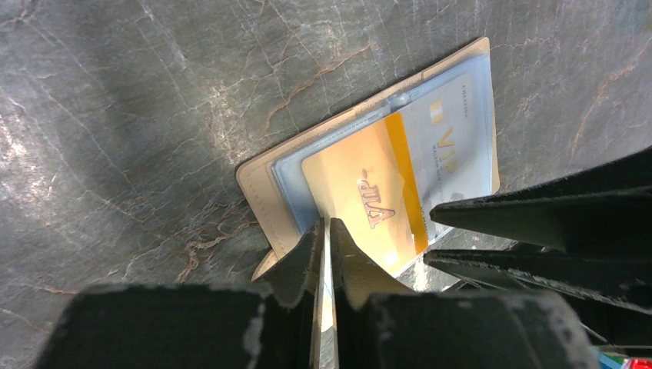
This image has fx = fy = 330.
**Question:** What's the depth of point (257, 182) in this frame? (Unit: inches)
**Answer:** I'd say 5.3 inches.

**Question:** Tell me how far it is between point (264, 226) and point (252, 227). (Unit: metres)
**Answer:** About 0.005 metres apart.

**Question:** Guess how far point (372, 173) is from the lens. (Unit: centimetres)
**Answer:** I'd estimate 16.5 centimetres.

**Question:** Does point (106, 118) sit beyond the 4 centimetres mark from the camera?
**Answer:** yes

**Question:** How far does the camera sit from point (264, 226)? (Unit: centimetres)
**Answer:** Somewhere near 14.2 centimetres.

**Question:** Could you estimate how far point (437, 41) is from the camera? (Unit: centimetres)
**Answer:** Depth: 16.9 centimetres.

